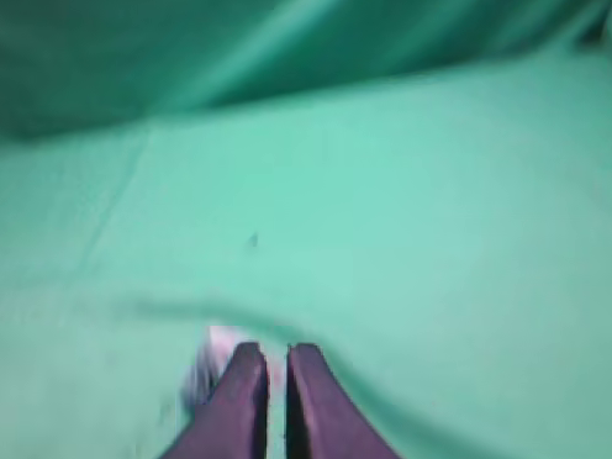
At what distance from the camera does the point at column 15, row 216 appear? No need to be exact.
Roughly 66 centimetres.
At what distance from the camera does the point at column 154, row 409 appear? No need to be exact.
Roughly 41 centimetres.
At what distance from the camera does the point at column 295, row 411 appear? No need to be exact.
Roughly 10 centimetres.
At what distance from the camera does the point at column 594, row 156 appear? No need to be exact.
Roughly 52 centimetres.
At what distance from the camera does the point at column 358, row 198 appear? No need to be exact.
Roughly 55 centimetres.
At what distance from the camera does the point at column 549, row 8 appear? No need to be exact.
Roughly 66 centimetres.
